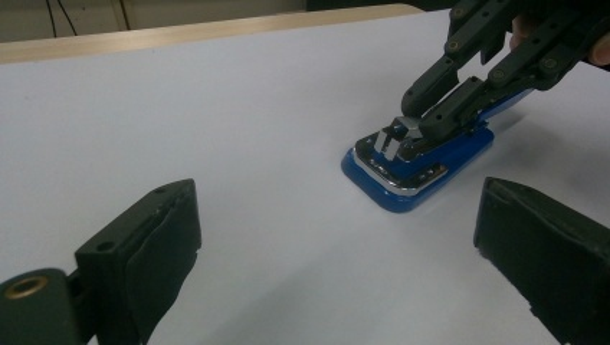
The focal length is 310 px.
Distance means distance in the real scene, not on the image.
Next, the distance between the spot at column 357, row 191 and the spot at column 563, row 174.
roughly 6.9 in

How far is it from the spot at column 413, row 279 over to the open blue stapler located at column 413, row 167?
roughly 2.8 in

What is the distance between the spot at column 297, row 216 and the spot at column 65, row 81, measured point to point?
roughly 8.8 in

